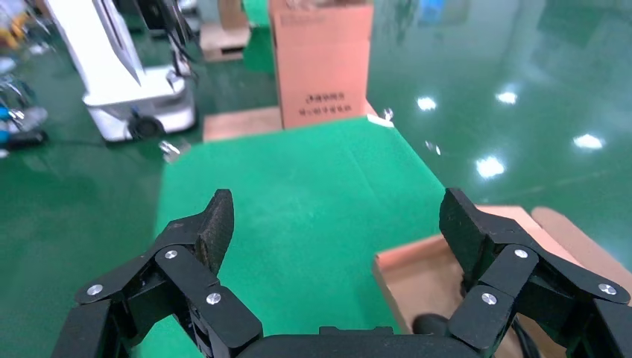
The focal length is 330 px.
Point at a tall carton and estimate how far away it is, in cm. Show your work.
Pixel: (321, 60)
Endpoints: (275, 64), (369, 63)
Span in the image = √((369 − 275)² + (64 − 63)²) = 94 px
Physical span ≈ 39.7 cm
Depth = focal length × physical span ÷ span in the image = 330 × 39.7 ÷ 94 = 139.4 cm
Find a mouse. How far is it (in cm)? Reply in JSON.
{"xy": [431, 324], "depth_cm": 44.6}
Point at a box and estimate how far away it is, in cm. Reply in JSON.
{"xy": [416, 271], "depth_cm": 53.8}
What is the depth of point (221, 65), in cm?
289.4
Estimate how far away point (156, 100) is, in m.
1.928
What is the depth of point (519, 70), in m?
2.422
